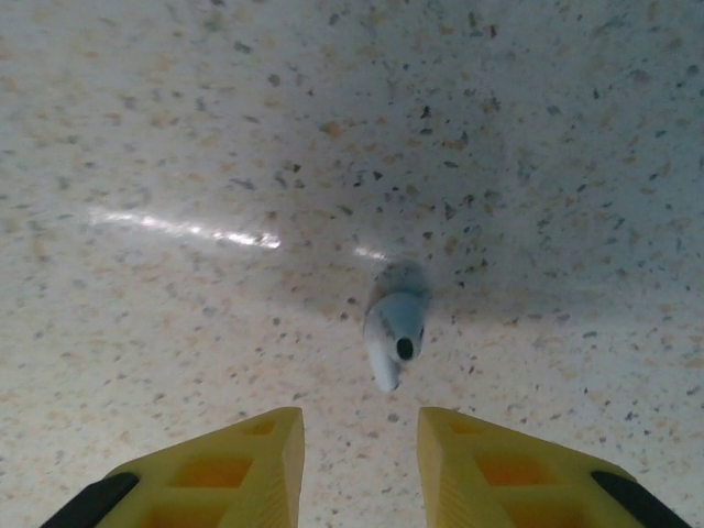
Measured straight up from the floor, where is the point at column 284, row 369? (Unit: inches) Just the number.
0.0

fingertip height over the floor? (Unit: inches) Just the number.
1.0

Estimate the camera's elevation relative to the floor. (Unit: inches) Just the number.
3.4

